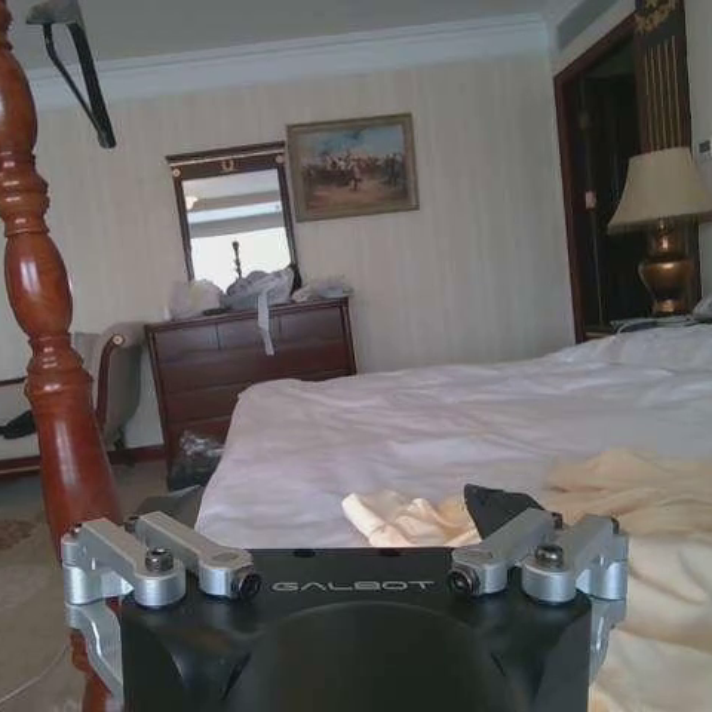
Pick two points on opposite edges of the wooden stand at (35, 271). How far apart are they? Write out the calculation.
Physical span ≈ 7.2 cm
Edge pixels: (6, 277), (64, 266)
Span in pixels = √((64 − 6)² + (277 − 266)²) = 59 px
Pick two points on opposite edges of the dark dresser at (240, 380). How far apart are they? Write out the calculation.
Physical span ≈ 115.3 cm
Edge pixels: (156, 393), (354, 364)
Span in pixels = √((354 − 156)² + (393 − 364)²) = 200 px
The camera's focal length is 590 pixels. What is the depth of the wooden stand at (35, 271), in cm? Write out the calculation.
Depth = focal length × physical span / span in pixels = 590 × 7.2 / 59 = 72.0 cm
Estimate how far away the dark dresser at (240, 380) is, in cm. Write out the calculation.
Depth = focal length × physical span / span in pixels = 590 × 115.3 / 200 = 340.1 cm
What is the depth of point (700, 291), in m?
2.73
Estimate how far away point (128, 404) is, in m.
3.53
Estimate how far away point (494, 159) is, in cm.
382.5
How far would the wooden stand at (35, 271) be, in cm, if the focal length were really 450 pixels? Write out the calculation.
Depth = focal length × physical span / span in pixels = 450 × 7.2 / 59 = 54.9 cm
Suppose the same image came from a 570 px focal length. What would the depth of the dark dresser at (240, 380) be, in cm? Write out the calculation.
Depth = focal length × physical span / span in pixels = 570 × 115.3 / 200 = 328.6 cm
